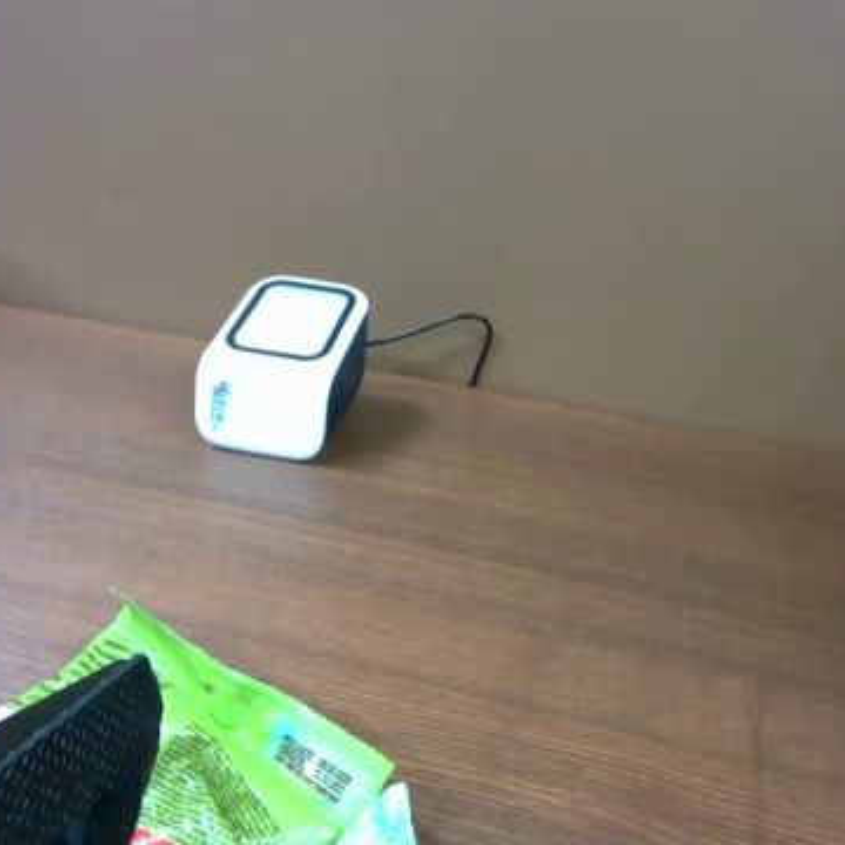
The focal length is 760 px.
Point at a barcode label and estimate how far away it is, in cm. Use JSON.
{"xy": [294, 754], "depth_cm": 26.5}
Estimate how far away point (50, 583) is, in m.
0.369
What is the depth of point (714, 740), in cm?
33.0
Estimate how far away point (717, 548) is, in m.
0.467
